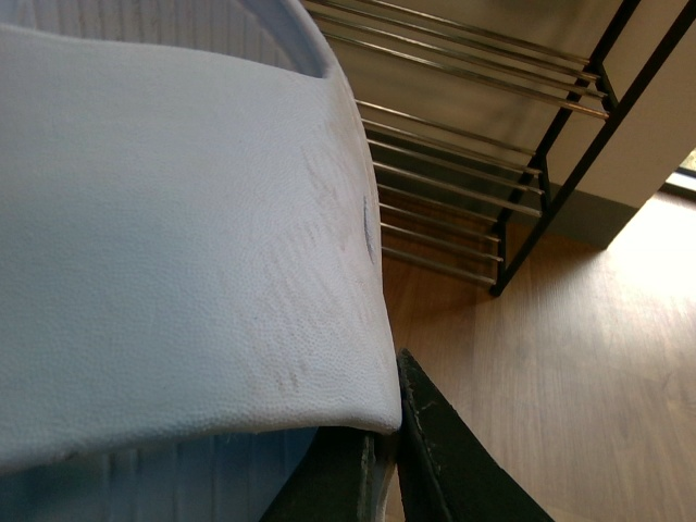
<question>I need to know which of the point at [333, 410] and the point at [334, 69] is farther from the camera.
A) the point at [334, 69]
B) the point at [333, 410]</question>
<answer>A</answer>
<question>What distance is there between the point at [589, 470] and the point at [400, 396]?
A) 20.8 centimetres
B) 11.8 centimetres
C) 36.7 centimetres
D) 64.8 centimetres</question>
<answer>D</answer>
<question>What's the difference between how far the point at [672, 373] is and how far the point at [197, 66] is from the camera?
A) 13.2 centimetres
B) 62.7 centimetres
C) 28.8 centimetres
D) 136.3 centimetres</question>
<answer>B</answer>
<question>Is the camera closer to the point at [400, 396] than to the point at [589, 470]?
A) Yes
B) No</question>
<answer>A</answer>
